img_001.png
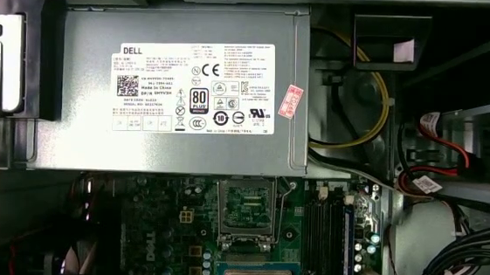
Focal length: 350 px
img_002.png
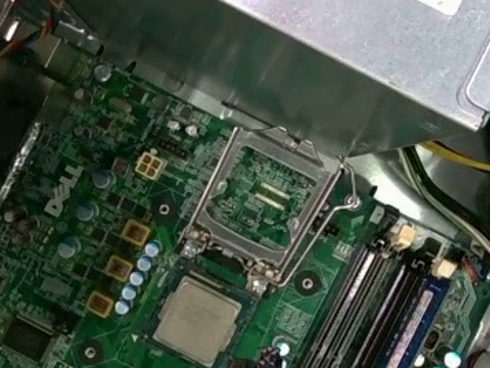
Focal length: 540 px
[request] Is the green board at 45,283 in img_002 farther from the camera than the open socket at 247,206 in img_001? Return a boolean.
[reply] False
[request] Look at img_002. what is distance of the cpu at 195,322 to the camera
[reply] Around 24.8 cm.
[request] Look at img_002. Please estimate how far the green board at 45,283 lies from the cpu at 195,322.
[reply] Around 7.3 cm.
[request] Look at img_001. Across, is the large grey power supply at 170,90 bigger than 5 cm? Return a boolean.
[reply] True
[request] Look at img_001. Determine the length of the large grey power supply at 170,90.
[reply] Around 11.5 cm.
